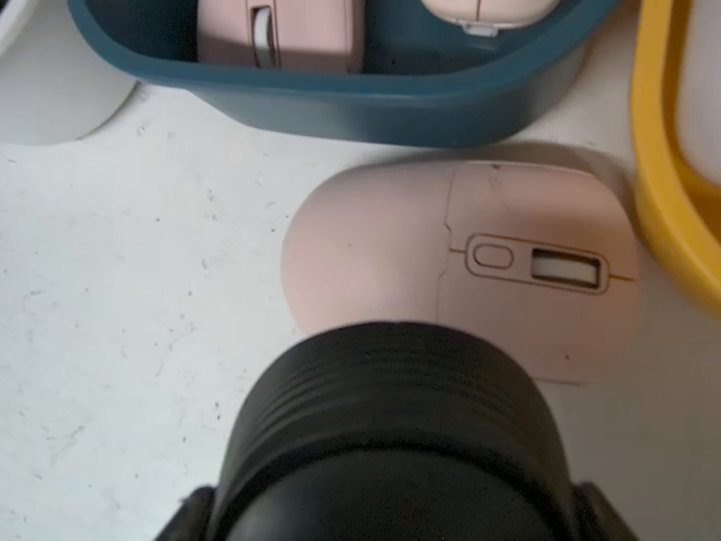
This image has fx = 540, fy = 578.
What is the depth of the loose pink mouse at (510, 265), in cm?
15.4
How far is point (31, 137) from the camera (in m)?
0.209
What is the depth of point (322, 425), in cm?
7.4
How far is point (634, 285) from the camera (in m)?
0.145
